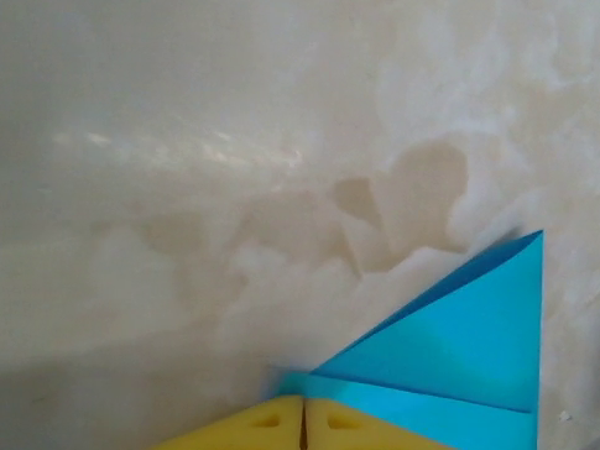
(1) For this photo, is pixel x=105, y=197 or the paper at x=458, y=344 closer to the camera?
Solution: pixel x=105, y=197
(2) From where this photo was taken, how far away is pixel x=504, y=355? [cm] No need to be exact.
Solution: roughly 14 cm
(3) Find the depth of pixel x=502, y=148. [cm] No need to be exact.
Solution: roughly 12 cm
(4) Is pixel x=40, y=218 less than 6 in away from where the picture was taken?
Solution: yes
